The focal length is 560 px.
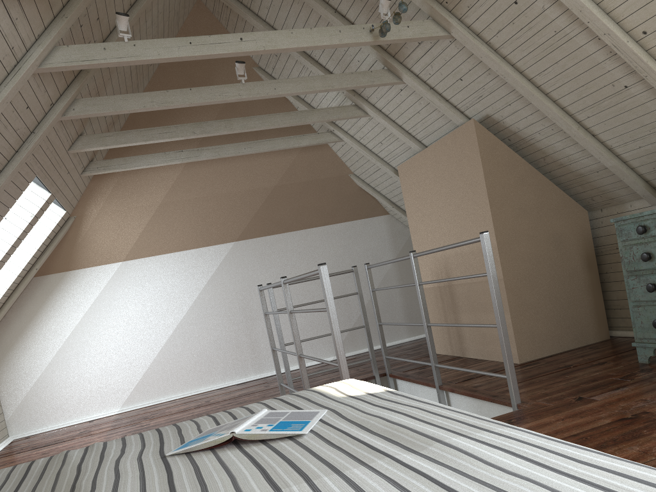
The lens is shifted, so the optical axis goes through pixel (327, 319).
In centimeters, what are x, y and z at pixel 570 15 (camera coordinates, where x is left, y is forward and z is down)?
(-108, 251, -135)

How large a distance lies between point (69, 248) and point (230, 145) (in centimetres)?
163

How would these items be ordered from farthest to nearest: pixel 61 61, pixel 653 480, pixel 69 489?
pixel 61 61 → pixel 69 489 → pixel 653 480

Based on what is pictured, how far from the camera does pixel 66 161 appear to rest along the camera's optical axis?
3.63 m

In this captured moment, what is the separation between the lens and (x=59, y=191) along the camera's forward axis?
3905mm

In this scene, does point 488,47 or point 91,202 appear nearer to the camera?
point 488,47

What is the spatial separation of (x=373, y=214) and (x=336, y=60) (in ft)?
6.56

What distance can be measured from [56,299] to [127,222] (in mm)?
901

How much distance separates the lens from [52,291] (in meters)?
4.79

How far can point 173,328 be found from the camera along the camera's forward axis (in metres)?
5.07

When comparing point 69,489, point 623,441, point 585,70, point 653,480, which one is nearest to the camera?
point 653,480

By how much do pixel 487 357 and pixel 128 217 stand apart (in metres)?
3.11

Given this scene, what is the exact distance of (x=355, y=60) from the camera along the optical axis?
3.66 m

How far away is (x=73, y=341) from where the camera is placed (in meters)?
4.84

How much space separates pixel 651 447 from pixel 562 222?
6.97 feet

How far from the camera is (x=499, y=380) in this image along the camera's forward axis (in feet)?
10.5

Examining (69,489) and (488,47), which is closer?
(69,489)

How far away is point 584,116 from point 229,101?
196 cm

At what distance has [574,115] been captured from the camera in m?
3.05

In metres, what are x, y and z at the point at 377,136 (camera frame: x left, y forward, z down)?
(-0.38, 4.40, -1.43)

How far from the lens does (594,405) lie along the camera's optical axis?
2386 mm

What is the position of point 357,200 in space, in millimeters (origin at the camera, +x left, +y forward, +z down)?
(-282, 5443, -1150)

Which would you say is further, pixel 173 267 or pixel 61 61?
pixel 173 267
